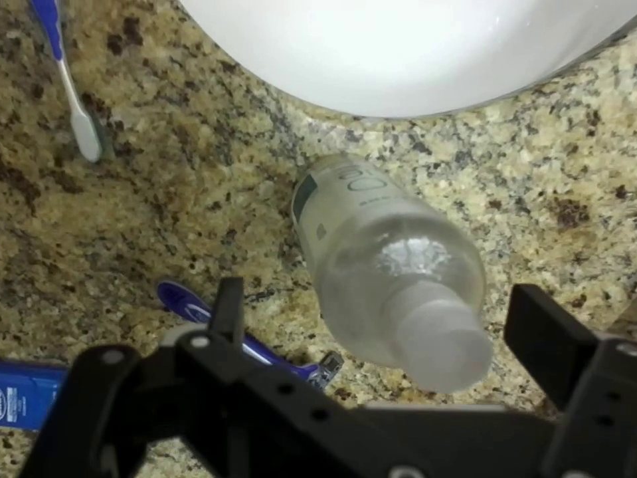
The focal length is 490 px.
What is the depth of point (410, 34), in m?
0.261
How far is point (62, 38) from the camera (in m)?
0.241
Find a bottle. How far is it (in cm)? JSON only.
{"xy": [392, 260], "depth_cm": 15.1}
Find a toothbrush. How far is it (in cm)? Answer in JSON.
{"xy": [88, 140], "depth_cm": 24.4}
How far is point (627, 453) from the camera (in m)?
0.076
